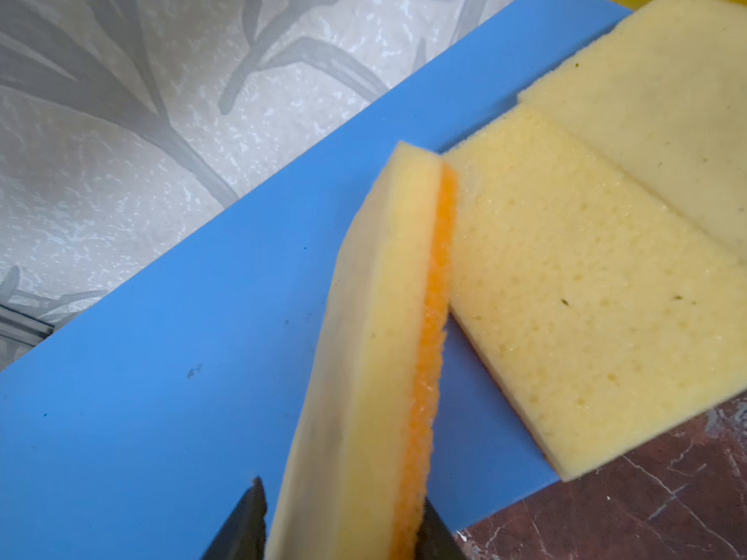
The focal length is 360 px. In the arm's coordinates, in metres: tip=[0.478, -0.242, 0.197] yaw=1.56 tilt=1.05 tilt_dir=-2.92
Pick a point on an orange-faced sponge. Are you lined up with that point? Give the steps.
Orange-faced sponge: pixel (379, 411)
Spot straight below the gripper: (373, 515)
Offset right in the picture ~ 0.020 m
Offset up in the picture ~ 0.018 m
Picture right, in the arm's axes = (cos(yaw), sin(yaw)) = (cos(1.56), sin(1.56)) = (0.011, 1.000)
Picture up, in the arm's axes = (-sin(yaw), cos(yaw)) = (-1.000, 0.011)
Move = offset right * picture right + offset up * picture up = 0.020 * (0.011, 1.000) + 0.018 * (-1.000, 0.011) = (-0.018, 0.020) m
Goal = tip + move = (0.478, -0.242) + (-0.018, 0.020) = (0.460, -0.222) m
Length of the move = sqrt((-0.018)**2 + 0.020**2) = 0.027 m
Lined up (within 0.02 m)? 0.027 >= 0.02, so no
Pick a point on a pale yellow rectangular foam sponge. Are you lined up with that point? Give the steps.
Pale yellow rectangular foam sponge: pixel (619, 321)
Spot straight below the gripper: (373, 515)
Offset right in the picture ~ 0.085 m
Offset up in the picture ~ 0.043 m
Picture right, in the arm's axes = (cos(yaw), sin(yaw)) = (cos(1.56), sin(1.56)) = (0.011, 1.000)
Picture up, in the arm's axes = (-sin(yaw), cos(yaw)) = (-1.000, 0.011)
Move = offset right * picture right + offset up * picture up = 0.085 * (0.011, 1.000) + 0.043 * (-1.000, 0.011) = (-0.042, 0.085) m
Goal = tip + move = (0.478, -0.242) + (-0.042, 0.085) = (0.436, -0.157) m
Length of the move = sqrt((-0.042)**2 + 0.085**2) = 0.095 m
Lined up (within 0.02 m)? 0.095 >= 0.02, so no
